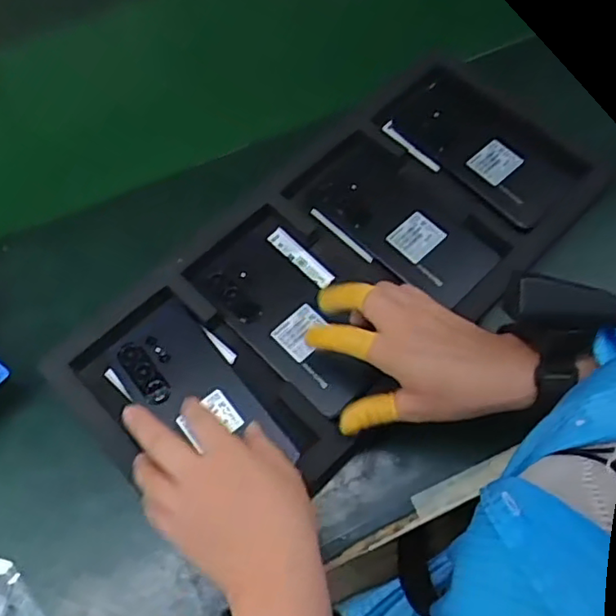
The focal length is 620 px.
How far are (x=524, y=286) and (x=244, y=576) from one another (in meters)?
0.239

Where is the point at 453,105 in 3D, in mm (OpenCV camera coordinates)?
(139, -194, 596)

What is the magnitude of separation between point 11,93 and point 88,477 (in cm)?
114.6

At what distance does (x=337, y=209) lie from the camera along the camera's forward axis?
55.5 cm

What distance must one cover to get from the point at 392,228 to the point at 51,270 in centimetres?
30.8

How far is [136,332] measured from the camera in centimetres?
51.2

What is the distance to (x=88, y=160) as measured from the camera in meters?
1.425

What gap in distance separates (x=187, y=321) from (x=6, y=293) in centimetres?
17.7

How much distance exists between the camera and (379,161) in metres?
0.575

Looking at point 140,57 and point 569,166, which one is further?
point 140,57

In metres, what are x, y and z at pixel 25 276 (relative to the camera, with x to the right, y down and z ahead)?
(-0.256, -0.028, 0.561)

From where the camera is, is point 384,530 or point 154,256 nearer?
point 384,530

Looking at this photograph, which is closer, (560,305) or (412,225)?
(560,305)

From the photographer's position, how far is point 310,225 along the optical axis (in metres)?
0.555

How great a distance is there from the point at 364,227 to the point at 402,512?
0.788 ft

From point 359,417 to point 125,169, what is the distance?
1187mm

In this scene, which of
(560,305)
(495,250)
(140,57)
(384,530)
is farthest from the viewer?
(140,57)

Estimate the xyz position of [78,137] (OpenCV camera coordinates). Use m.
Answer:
(-0.509, -0.378, 1.376)

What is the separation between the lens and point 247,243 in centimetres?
55.1

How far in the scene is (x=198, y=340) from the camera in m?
0.513

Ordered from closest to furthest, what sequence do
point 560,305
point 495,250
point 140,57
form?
point 560,305 < point 495,250 < point 140,57

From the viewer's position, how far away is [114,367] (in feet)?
1.650

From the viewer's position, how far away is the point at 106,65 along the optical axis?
111.1 centimetres
